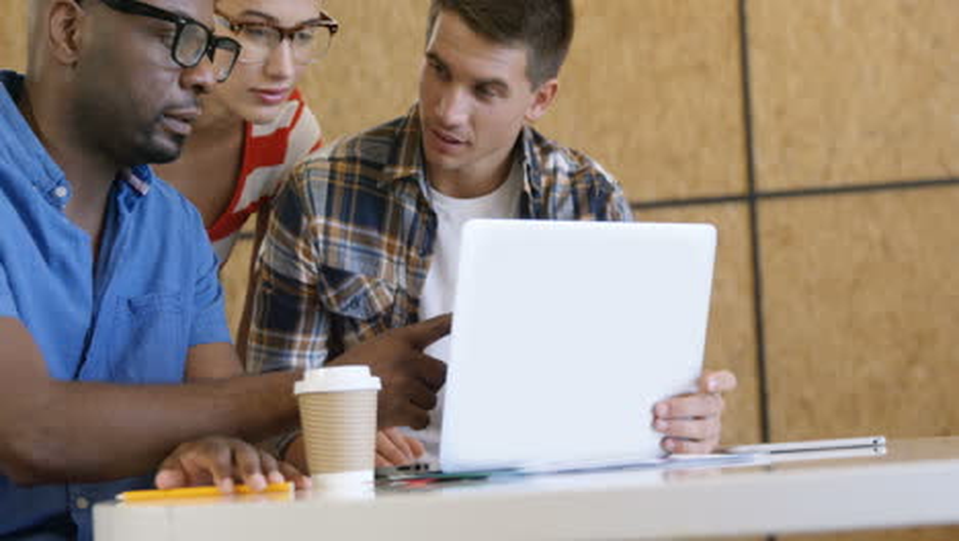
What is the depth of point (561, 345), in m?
2.225
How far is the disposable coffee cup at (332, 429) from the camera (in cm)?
205.1
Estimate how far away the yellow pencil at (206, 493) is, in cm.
196.5
